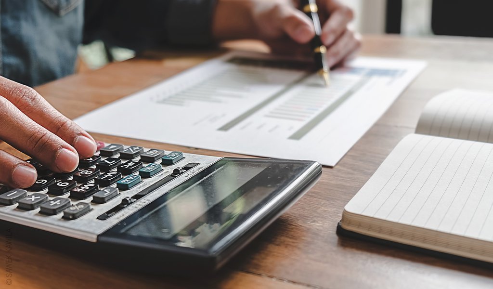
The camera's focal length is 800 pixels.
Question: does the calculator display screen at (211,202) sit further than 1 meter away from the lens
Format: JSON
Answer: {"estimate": false}

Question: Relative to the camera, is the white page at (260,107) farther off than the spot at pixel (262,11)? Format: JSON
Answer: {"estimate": false}

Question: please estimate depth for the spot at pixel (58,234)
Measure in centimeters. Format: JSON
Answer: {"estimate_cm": 47.0}

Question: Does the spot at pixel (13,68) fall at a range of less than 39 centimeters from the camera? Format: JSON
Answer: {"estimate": false}

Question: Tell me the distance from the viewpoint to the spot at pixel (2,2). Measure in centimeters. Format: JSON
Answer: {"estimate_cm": 80.1}

